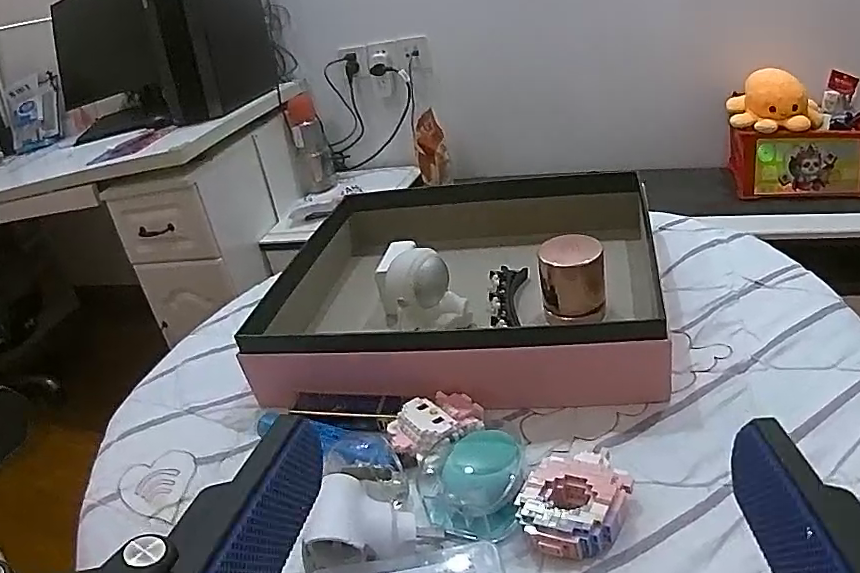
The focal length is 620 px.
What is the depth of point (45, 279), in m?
2.020
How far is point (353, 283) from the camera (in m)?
0.540
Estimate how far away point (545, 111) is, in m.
1.512
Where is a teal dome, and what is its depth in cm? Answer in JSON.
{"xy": [480, 470], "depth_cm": 30.6}
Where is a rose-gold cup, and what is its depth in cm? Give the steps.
Position in the image: (571, 279)
Edge pixels: (540, 280), (605, 277)
Size in the image = √((605 - 540)² + (280 - 277)²) = 65 px
Real size ≈ 4.4 cm
Depth = focal length × real size / size in the image = 620 × 4.4 / 65 = 42.0 cm
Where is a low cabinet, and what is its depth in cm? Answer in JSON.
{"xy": [796, 212], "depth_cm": 123.7}
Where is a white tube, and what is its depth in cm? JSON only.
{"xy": [346, 513], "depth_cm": 26.2}
